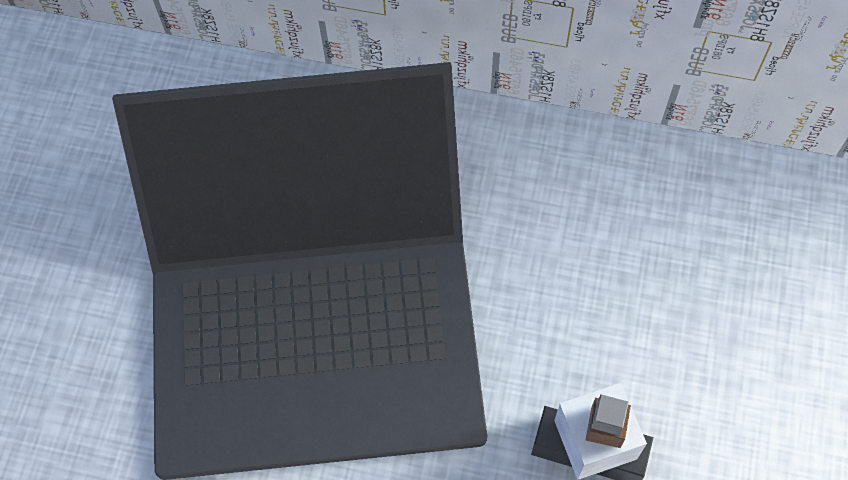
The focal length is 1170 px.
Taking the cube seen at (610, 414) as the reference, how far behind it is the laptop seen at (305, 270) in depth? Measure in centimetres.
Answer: 22.1 cm
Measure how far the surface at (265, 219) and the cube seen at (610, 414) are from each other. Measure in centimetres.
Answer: 41.5 cm
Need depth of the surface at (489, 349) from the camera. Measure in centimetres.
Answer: 119.8 cm
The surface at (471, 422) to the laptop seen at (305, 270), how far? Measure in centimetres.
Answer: 23.6 cm
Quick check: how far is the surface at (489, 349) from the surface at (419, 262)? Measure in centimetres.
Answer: 11.7 cm
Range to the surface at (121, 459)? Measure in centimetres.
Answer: 115.8 cm
